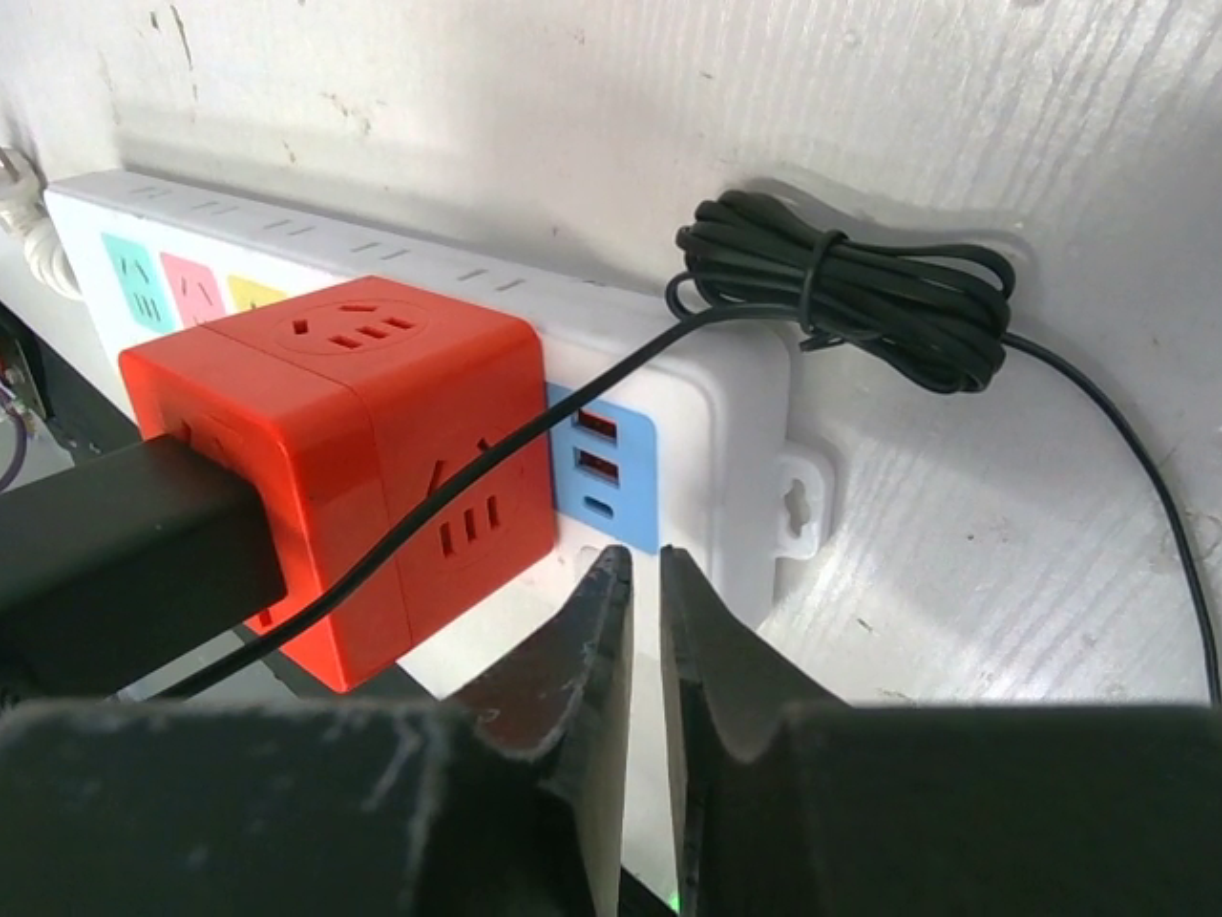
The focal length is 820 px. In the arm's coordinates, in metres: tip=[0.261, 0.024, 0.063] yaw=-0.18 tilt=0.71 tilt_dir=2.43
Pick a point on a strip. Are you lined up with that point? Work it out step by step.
Strip: pixel (713, 409)
Where the gripper would land if lowered vertically: (710, 497)
Gap right in the picture ≈ 0.000 m
Gap up in the picture ≈ 0.019 m
Picture right, in the arm's axes = (cos(yaw), sin(yaw)) = (cos(-0.18), sin(-0.18)) = (0.984, -0.179)
Picture up, in the arm's axes = (-sin(yaw), cos(yaw)) = (0.179, 0.984)
Move = gap right × picture right + gap up × picture up = 0.000 × (0.984, -0.179) + 0.019 × (0.179, 0.984) = (0.003, 0.019) m
Target = tip + move = (0.261, 0.024) + (0.003, 0.019) = (0.264, 0.043) m
Length of the move = √(0.003² + 0.019²) = 0.019 m
Lined up (within 0.02 m)? 0.019 < 0.02, so yes
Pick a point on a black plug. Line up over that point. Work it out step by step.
Black plug: pixel (54, 564)
Where the gripper would land if lowered vertically: (710, 497)
Gap right in the picture ≈ -0.057 m
Gap up in the picture ≈ 0.015 m (measured in the arm's xy plane; from this camera angle, the point appears below the landing spot)
Picture right, in the arm's axes = (cos(yaw), sin(yaw)) = (cos(-0.18), sin(-0.18)) = (0.984, -0.179)
Picture up, in the arm's axes = (-sin(yaw), cos(yaw)) = (0.179, 0.984)
Move = gap right × picture right + gap up × picture up = -0.057 × (0.984, -0.179) + 0.015 × (0.179, 0.984) = (-0.053, 0.025) m
Target = tip + move = (0.261, 0.024) + (-0.053, 0.025) = (0.208, 0.049) m
Length of the move = √((-0.053)² + 0.025²) = 0.059 m
Lined up before the move (within 0.02 m)? 0.059 ≥ 0.02, so no
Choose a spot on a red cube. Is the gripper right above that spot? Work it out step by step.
Red cube: pixel (359, 440)
Where the gripper would land if lowered vertically: (710, 497)
Gap right in the picture ≈ -0.041 m
Gap up in the picture ≈ 0.022 m
Picture right, in the arm's axes = (cos(yaw), sin(yaw)) = (cos(-0.18), sin(-0.18)) = (0.984, -0.179)
Picture up, in the arm's axes = (-sin(yaw), cos(yaw)) = (0.179, 0.984)
Move = gap right × picture right + gap up × picture up = -0.041 × (0.984, -0.179) + 0.022 × (0.179, 0.984) = (-0.036, 0.029) m
Target = tip + move = (0.261, 0.024) + (-0.036, 0.029) = (0.225, 0.053) m
Length of the move = √((-0.036)² + 0.029²) = 0.046 m
Lined up (within 0.02 m)? 0.046 ≥ 0.02, so no
